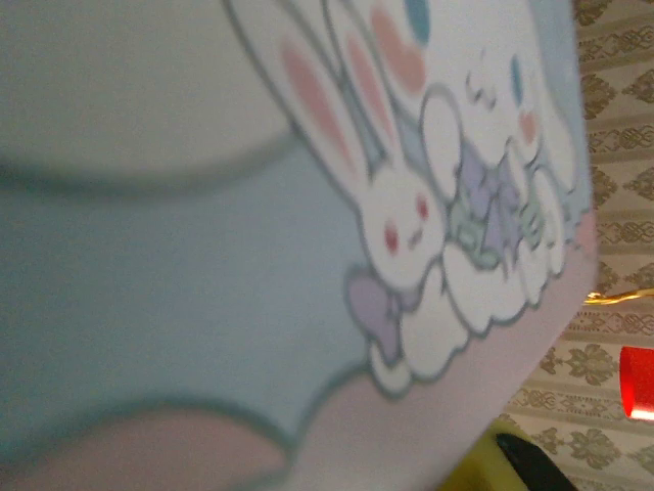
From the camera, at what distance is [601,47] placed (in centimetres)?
59.5

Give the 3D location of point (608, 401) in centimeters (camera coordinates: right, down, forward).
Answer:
(43.7, 24.4, 62.0)

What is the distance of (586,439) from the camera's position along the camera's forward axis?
0.637m

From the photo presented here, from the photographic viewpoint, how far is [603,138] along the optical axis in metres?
0.602

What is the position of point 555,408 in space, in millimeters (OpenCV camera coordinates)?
(377, 272, 660)

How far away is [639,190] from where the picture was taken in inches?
23.04

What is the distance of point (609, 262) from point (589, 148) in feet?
0.585

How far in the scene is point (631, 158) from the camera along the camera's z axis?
23.12 inches

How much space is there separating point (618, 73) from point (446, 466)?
729 mm

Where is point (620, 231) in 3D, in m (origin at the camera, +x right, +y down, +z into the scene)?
(0.441, -0.022, 0.598)

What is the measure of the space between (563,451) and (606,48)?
0.642 m

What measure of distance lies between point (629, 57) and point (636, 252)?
28.6 cm

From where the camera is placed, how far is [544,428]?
26.39 inches

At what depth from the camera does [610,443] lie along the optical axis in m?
0.619

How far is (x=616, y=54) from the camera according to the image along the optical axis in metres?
0.587

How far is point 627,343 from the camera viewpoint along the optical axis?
0.604 m
